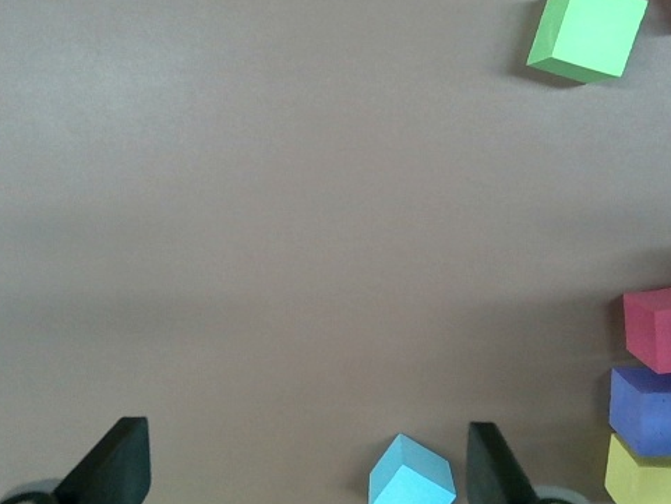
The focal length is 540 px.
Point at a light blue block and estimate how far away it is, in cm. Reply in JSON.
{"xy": [412, 482], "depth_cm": 50.8}
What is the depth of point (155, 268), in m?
0.54
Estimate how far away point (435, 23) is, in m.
0.48
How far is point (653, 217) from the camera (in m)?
0.51
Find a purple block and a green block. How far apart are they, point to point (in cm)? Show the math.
Purple block: at (656, 412), depth ≈ 48.3 cm
Green block: at (592, 21), depth ≈ 42.3 cm
Difference across the image ≈ 33.8 cm
Depth difference = 48.3 − 42.3 = 6.0 cm
Distance = √(difference across the image² + depth difference²) = √(33.8² + 6.0²) = 34.3 cm
